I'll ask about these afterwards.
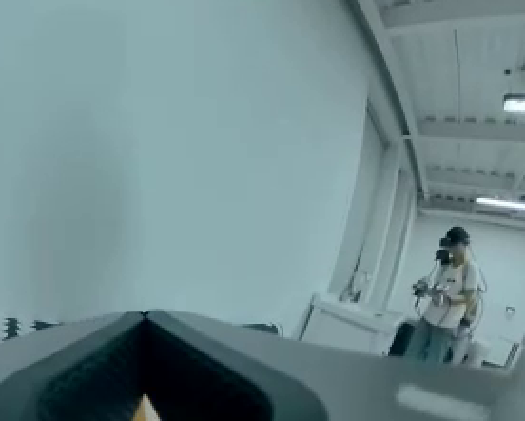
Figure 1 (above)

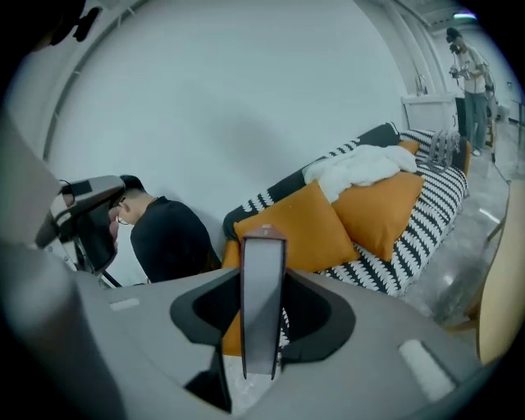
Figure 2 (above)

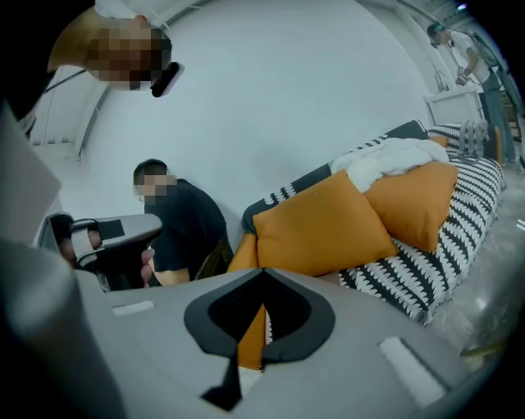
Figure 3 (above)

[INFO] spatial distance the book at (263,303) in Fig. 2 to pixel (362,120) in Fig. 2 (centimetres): 107.4
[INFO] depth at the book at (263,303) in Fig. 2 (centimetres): 8.8
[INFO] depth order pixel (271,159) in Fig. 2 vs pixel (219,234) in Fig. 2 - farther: pixel (219,234) in Fig. 2
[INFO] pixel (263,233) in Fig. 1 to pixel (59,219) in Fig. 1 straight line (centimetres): 80.2
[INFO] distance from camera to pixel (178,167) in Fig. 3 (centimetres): 68.8
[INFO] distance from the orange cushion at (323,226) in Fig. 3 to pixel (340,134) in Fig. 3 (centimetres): 54.8
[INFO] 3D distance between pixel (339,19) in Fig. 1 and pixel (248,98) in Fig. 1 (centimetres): 121.1
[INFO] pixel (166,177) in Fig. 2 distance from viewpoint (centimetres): 60.1
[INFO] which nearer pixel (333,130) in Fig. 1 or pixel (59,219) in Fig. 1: pixel (59,219) in Fig. 1
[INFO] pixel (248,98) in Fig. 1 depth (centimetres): 99.0
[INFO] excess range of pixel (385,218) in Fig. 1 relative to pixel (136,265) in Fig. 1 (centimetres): 275.1
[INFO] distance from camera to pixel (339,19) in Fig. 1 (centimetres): 170.6
